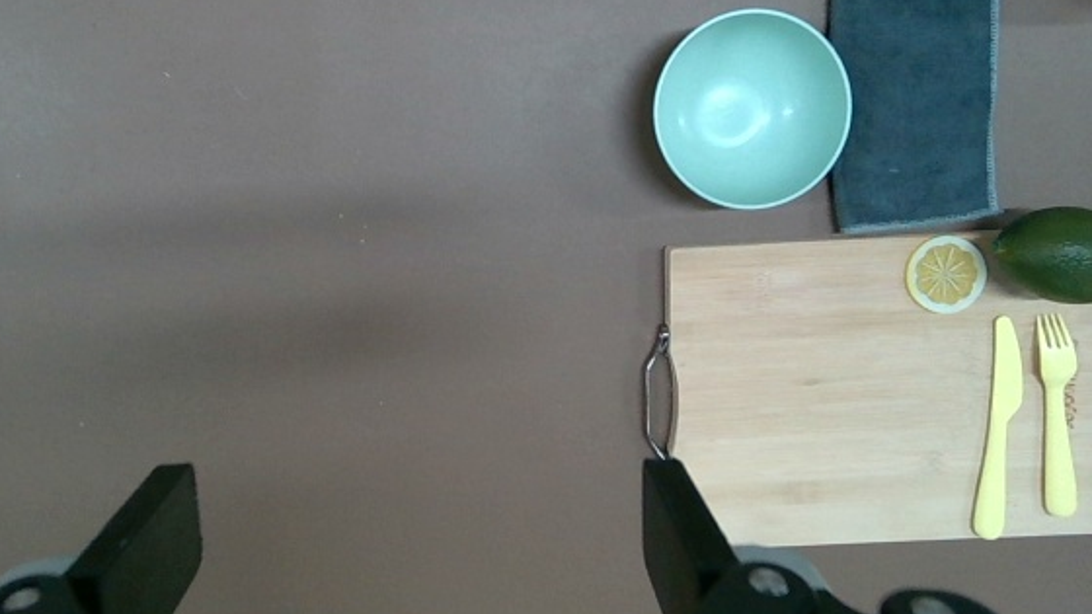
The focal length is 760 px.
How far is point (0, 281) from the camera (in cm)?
56.4
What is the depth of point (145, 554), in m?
0.124
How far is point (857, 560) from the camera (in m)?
0.578
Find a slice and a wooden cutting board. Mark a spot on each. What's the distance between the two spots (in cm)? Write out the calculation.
Slice: at (946, 271), depth ≈ 55.2 cm
Wooden cutting board: at (833, 420), depth ≈ 56.4 cm
Gap across the image ≈ 13.7 cm
Depth gap = 56.4 − 55.2 = 1.2 cm
Distance = √(gap across the image² + depth gap²) = √(13.7² + 1.2²) = 13.8 cm
